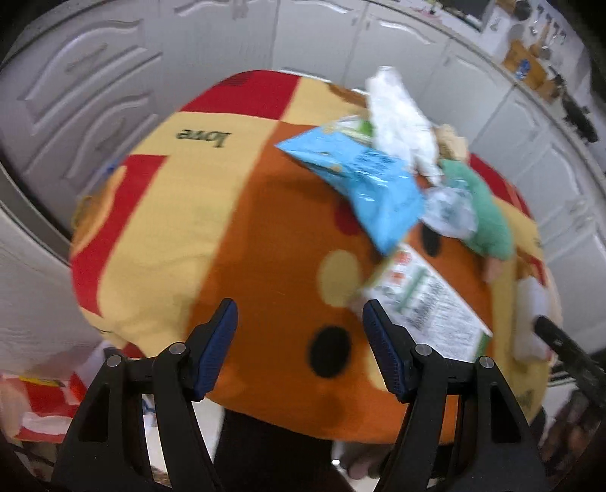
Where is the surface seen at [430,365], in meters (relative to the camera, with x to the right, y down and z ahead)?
(0.044, 0.040, 0.062)

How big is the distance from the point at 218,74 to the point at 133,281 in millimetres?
906

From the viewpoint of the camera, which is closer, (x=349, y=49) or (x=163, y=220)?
(x=163, y=220)

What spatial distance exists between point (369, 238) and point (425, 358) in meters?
0.126

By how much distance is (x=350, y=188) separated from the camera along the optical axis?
0.589ft

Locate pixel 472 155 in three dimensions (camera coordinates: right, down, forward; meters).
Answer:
(0.300, -0.160, 0.299)

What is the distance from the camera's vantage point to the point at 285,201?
7.43 inches

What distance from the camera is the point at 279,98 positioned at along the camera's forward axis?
267mm

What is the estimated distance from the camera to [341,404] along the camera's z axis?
0.405 ft

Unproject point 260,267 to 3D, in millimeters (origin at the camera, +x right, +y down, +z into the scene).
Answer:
(-27, 14, 159)

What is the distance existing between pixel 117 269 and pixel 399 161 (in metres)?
0.259

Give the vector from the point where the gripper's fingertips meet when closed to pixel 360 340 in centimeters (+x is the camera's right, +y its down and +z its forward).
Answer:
(4.1, 2.8, 1.4)

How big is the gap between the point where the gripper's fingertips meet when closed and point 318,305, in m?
0.026

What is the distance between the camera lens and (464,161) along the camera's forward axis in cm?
22.2

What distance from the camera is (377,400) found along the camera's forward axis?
0.413 feet

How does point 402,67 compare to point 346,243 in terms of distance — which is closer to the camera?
point 346,243

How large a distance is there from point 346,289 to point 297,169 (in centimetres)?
11.7

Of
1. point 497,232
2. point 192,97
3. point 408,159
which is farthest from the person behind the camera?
point 192,97

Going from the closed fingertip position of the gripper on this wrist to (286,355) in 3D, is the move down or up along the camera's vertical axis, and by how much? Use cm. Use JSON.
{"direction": "down", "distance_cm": 3.2}

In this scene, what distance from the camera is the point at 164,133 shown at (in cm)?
21.3

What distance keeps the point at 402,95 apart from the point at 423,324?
203 millimetres

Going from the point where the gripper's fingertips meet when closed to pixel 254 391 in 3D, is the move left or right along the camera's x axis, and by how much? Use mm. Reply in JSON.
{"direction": "left", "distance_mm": 28}

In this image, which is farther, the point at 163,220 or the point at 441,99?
the point at 441,99

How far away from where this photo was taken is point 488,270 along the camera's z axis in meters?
0.169

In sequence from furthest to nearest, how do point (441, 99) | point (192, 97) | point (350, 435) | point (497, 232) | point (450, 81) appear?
point (441, 99), point (450, 81), point (192, 97), point (497, 232), point (350, 435)

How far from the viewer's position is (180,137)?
0.210 metres

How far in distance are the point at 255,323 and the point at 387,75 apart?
0.258m
